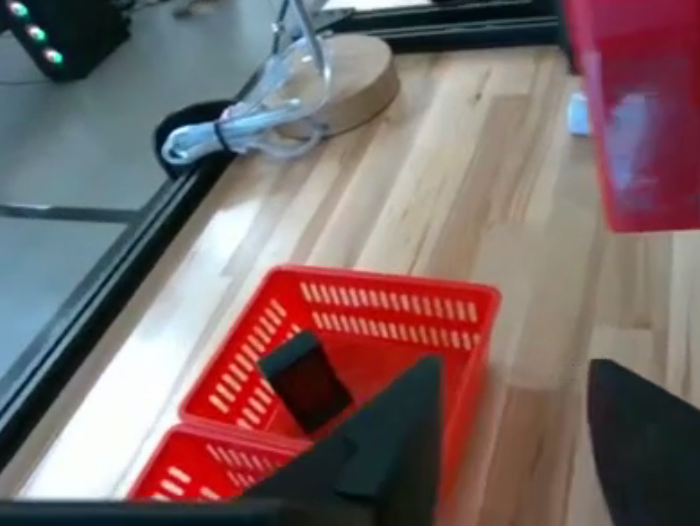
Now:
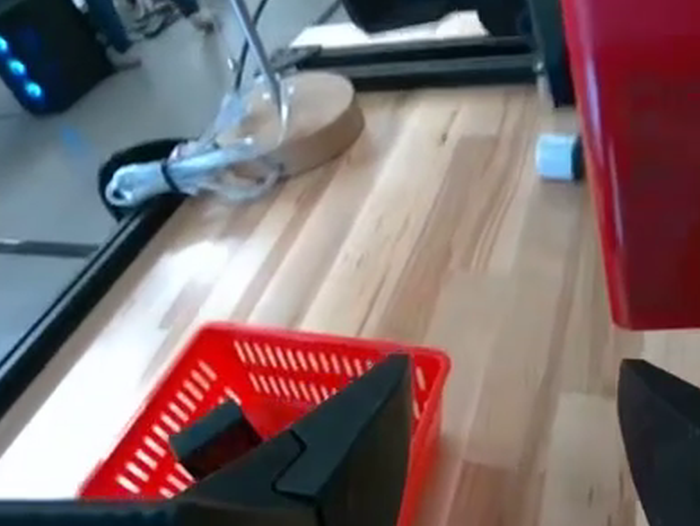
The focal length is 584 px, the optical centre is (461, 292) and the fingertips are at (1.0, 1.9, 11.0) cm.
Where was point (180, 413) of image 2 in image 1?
[257, 345]
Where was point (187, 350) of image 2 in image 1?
[260, 290]
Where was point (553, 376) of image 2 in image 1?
[588, 311]
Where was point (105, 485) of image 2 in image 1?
[199, 406]
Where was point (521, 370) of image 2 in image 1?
[559, 306]
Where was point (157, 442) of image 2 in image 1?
[240, 368]
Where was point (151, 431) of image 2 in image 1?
[234, 360]
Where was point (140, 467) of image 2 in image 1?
[227, 388]
